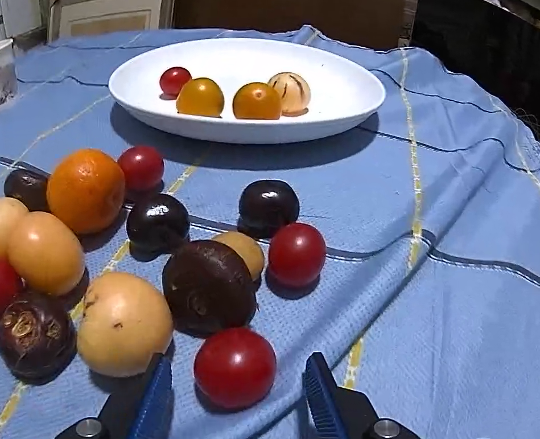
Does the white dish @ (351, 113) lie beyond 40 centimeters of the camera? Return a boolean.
False
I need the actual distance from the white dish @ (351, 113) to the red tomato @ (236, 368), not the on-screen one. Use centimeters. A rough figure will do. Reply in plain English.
In the real scene, the white dish @ (351, 113) and the red tomato @ (236, 368) are separated by 20 centimeters, point to point.
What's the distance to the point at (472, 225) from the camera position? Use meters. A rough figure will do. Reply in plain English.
The point at (472, 225) lies at roughly 0.22 meters from the camera.
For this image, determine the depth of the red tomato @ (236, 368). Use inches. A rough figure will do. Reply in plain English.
From where the picture was taken, the red tomato @ (236, 368) is about 4 inches away.
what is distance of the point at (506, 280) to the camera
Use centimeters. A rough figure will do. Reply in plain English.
The camera sees the point at (506, 280) at a depth of 18 centimeters.
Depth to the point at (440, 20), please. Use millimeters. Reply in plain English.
The range from the camera to the point at (440, 20) is 925 millimeters.
